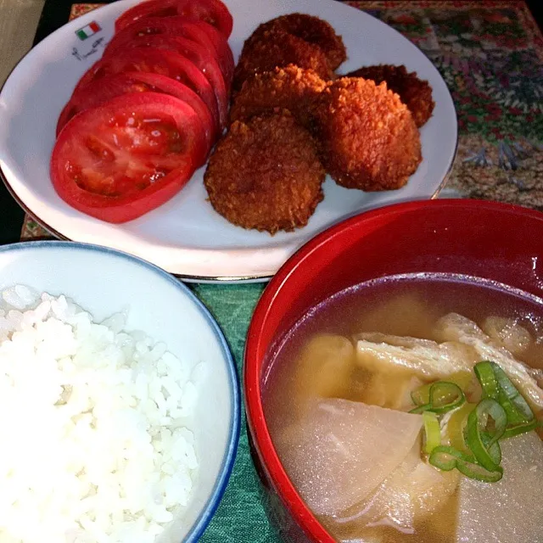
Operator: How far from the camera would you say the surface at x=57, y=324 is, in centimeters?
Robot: 35.9
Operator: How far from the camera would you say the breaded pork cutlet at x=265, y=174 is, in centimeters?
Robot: 45.0
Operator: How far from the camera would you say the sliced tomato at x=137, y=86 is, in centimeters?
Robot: 46.3
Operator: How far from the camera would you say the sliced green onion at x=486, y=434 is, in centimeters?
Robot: 31.9
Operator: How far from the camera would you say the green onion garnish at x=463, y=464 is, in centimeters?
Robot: 31.6
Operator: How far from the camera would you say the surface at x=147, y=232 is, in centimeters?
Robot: 45.8
